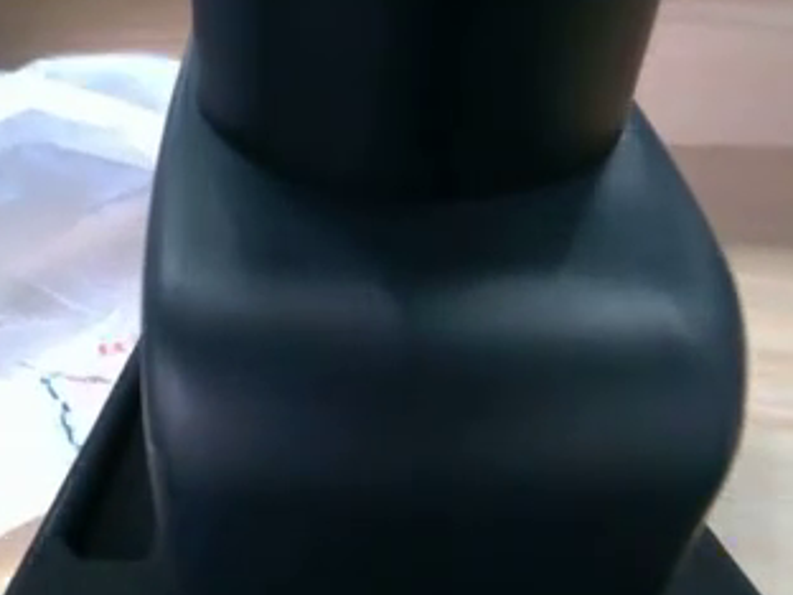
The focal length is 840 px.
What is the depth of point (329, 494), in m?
0.053
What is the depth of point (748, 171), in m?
0.488
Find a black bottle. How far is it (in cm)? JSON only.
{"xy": [446, 354], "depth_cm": 5.1}
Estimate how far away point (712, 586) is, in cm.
8.1
